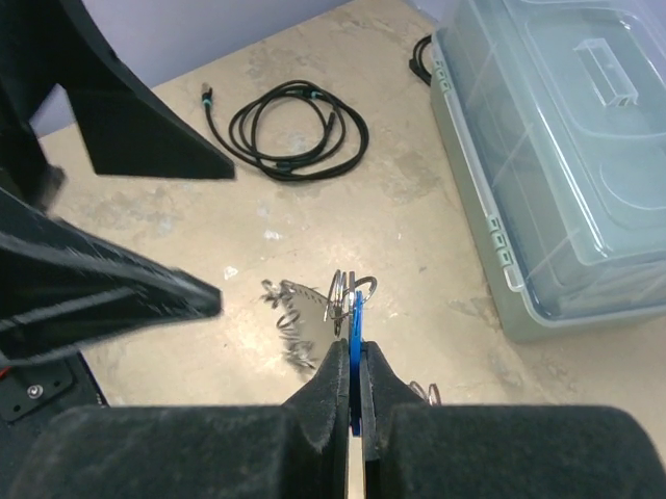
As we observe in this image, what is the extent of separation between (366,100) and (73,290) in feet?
1.938

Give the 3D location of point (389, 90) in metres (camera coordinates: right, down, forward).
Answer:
(0.089, -0.246, 0.700)

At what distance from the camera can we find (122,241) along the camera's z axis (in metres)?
0.574

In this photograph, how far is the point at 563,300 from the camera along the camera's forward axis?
38.9 cm

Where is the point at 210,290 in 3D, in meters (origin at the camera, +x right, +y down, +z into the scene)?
(-0.051, 0.017, 0.191)

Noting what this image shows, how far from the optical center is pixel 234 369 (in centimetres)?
49.8

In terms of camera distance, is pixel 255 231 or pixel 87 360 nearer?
pixel 87 360

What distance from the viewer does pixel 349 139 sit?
2.136ft

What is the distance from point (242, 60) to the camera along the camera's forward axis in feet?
2.395

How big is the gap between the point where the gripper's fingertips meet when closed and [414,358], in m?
0.375

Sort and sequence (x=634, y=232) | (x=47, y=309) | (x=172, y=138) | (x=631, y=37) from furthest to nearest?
(x=631, y=37)
(x=634, y=232)
(x=172, y=138)
(x=47, y=309)

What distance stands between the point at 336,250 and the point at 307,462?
1.716 feet

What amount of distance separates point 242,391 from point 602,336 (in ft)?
1.368

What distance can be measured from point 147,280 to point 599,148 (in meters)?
0.370

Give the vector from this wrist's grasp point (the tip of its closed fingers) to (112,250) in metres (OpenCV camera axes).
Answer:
(-0.087, -0.028, 0.021)

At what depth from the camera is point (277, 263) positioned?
1.834 ft

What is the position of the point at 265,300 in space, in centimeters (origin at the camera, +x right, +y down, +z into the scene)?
(-7.8, 6.1, 53.6)

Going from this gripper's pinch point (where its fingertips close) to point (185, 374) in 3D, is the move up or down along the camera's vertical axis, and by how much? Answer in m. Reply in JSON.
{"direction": "down", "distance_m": 0.107}

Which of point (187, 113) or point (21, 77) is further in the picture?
point (187, 113)

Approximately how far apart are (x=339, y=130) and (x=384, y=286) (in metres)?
0.251

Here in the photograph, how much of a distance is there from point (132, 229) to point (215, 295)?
1.451 feet

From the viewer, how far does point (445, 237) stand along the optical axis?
57.5 cm

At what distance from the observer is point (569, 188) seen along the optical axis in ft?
1.182

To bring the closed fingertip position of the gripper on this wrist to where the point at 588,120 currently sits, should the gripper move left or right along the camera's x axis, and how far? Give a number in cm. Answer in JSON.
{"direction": "right", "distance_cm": 22.1}

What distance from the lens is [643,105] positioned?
39.8cm

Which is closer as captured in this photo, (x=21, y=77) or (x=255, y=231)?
(x=21, y=77)

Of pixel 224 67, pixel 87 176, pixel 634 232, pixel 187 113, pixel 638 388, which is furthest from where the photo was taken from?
pixel 224 67
